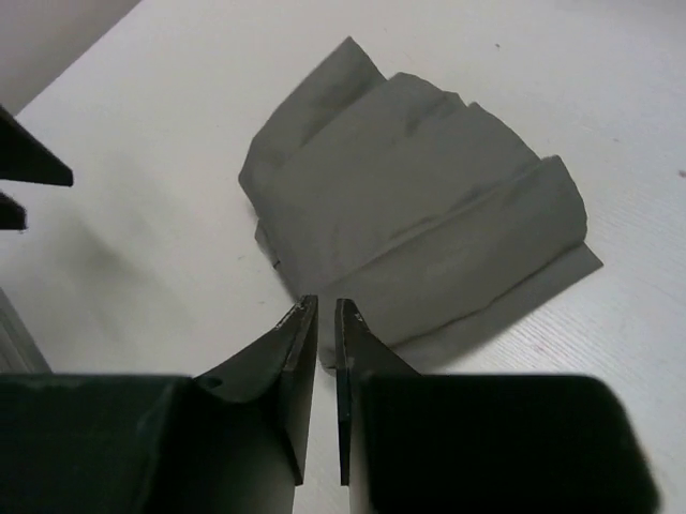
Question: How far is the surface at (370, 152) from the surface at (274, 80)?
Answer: 18.4 cm

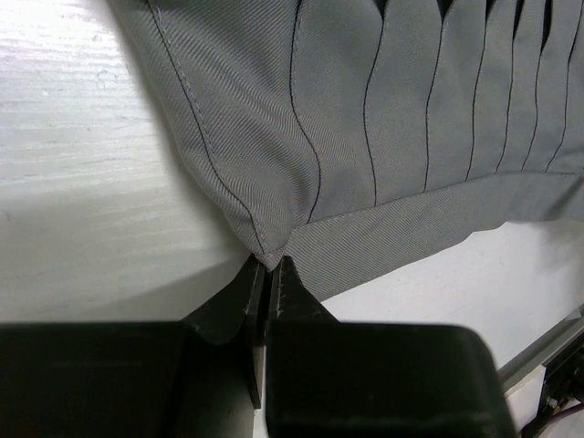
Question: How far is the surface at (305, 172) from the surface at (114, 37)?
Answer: 8.1 cm

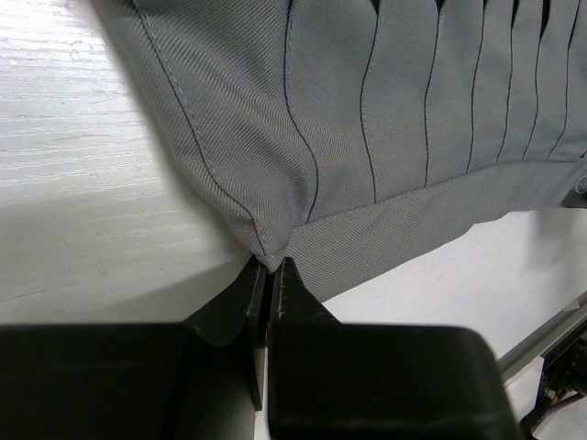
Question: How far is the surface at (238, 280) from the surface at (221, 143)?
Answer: 4.8 cm

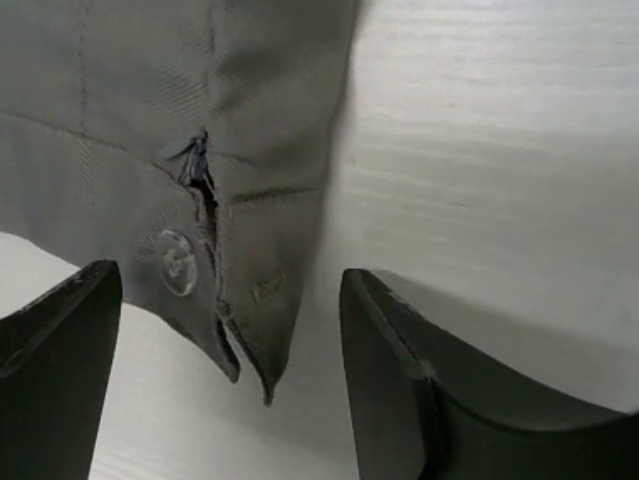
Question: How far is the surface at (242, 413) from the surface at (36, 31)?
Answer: 11.9 cm

